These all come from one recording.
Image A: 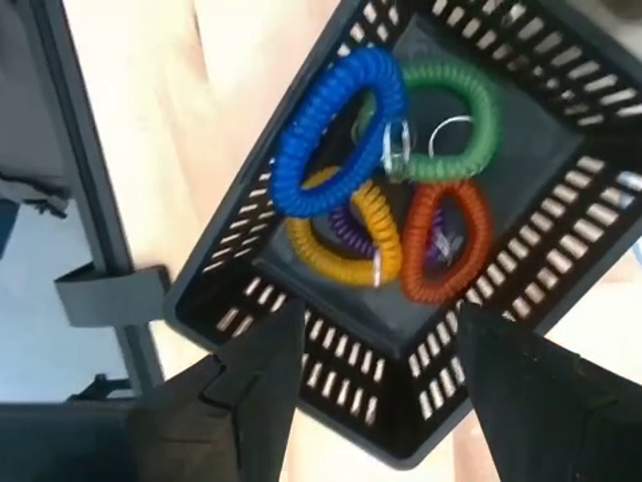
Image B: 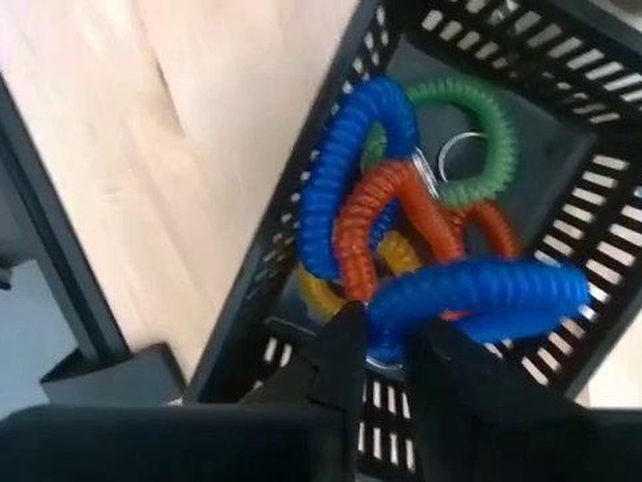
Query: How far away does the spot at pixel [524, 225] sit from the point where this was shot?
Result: About 6.7in.
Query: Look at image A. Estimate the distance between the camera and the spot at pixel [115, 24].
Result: About 7.5in.
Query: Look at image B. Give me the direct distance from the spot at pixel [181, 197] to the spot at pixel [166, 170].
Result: About 0.5in.
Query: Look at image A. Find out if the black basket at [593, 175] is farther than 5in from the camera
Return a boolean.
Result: True
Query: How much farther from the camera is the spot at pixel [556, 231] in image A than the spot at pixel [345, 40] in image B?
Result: 2.0in.
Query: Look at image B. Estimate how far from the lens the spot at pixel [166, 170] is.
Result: About 6.8in.
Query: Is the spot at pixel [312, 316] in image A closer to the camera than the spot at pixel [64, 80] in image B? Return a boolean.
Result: False
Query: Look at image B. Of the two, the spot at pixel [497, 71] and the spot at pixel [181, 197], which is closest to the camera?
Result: The spot at pixel [497, 71].
